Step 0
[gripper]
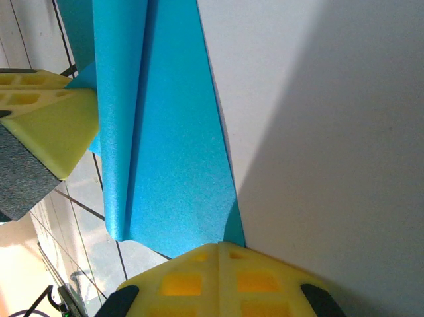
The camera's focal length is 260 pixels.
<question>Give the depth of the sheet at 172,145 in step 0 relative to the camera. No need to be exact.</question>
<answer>Roughly 0.10 m from the viewpoint.</answer>
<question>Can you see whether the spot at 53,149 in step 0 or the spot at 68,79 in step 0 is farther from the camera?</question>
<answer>The spot at 68,79 in step 0 lies farther out.</answer>
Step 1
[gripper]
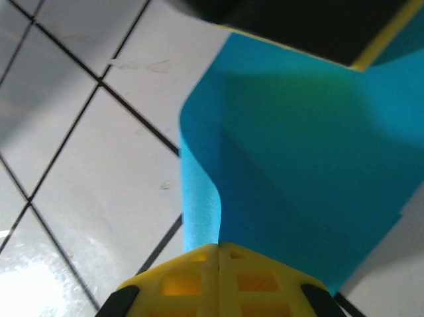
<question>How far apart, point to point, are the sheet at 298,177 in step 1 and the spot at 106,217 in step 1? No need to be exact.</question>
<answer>~0.11 m</answer>
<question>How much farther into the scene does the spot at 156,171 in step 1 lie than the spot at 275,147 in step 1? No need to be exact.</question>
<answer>0.03 m more distance.</answer>
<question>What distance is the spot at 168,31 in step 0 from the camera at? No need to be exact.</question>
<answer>I'd estimate 0.08 m.</answer>
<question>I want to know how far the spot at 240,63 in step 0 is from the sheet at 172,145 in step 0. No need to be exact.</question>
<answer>Estimated: 0.04 m.</answer>
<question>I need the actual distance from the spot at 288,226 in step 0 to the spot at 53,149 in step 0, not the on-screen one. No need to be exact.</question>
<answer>About 0.10 m apart.</answer>
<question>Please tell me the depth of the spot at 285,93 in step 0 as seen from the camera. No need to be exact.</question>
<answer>0.06 m or so.</answer>
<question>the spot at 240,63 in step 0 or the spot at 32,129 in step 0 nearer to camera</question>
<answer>That would be the spot at 240,63 in step 0.</answer>
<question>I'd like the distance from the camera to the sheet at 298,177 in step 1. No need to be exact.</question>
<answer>Depth: 0.11 m.</answer>
